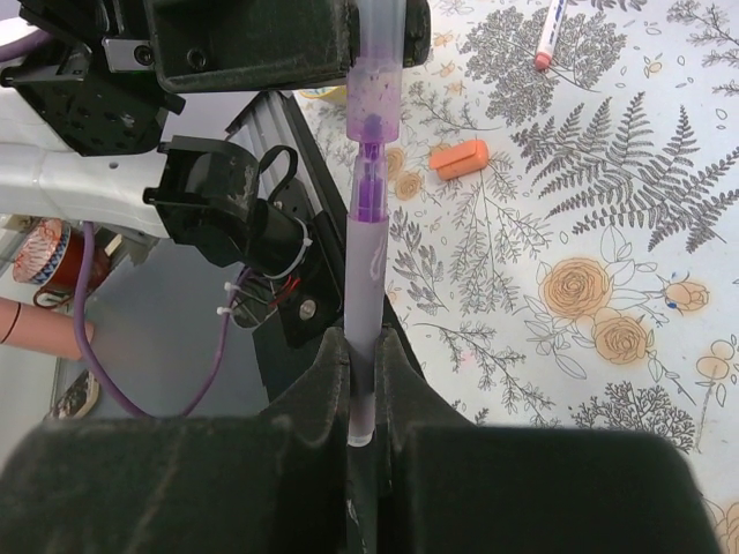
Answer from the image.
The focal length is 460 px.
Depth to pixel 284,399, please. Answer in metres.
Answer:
0.089 metres
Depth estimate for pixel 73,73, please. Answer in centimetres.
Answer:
23.0 centimetres
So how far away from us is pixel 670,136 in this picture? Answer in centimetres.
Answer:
27.3 centimetres
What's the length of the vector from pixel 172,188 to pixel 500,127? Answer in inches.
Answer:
10.1 inches
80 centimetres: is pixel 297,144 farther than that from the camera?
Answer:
No
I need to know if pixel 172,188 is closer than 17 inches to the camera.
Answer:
Yes
